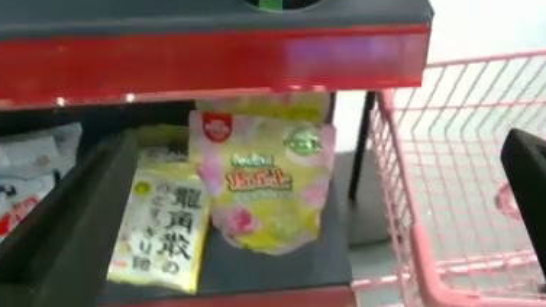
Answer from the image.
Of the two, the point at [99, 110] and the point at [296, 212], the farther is the point at [99, 110].
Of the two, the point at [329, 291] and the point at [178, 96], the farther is the point at [329, 291].
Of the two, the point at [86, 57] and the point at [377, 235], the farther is the point at [377, 235].
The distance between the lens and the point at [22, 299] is 0.072 metres.
